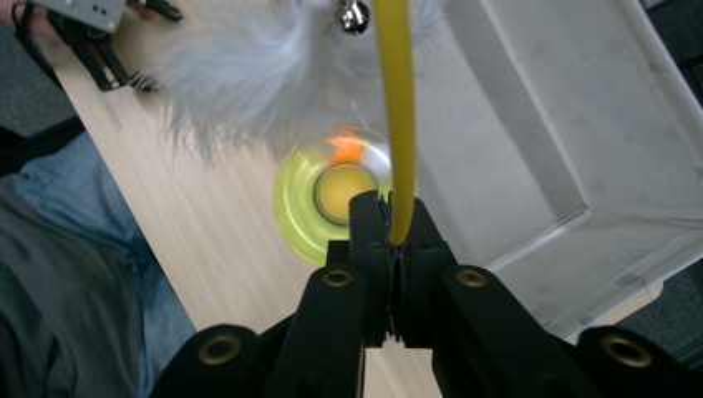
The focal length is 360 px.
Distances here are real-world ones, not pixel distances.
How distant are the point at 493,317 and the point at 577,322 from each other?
30.9 cm

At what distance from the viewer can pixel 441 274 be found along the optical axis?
75 mm

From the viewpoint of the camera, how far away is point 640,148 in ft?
1.269

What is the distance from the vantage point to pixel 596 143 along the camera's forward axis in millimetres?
440

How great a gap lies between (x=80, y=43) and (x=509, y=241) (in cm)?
57.3

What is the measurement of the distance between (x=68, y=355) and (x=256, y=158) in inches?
12.46

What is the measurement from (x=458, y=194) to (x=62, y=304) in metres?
0.500

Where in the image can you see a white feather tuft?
[241, 75]

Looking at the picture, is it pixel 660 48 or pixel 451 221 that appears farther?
pixel 451 221

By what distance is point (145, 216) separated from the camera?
46.8cm

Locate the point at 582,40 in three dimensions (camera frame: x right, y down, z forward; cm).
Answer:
(25.5, -17.3, 39.2)

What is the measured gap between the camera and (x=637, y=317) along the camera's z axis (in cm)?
116.9

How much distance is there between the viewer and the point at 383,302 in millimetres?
84

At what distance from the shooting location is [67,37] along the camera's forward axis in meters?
0.389

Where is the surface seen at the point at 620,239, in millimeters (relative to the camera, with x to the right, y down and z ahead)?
(298, 45, 395)

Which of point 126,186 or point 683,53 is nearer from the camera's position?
point 126,186

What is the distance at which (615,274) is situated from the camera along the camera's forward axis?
34.0 centimetres

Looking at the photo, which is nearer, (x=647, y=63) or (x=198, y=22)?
(x=647, y=63)
